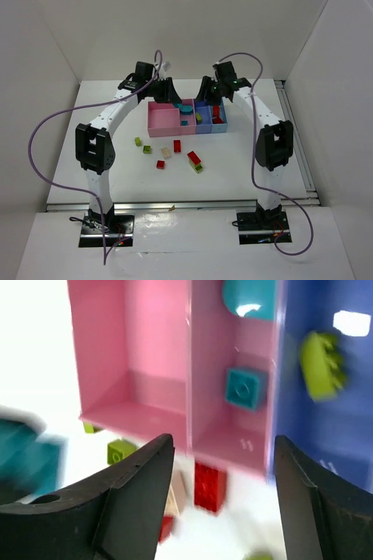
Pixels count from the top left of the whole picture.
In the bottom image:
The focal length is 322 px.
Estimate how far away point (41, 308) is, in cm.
46.3
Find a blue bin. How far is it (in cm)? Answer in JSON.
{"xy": [350, 412], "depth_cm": 27.0}
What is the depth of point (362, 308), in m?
0.247
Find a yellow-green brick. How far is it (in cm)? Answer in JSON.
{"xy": [323, 365], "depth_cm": 24.3}
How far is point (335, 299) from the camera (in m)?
0.255
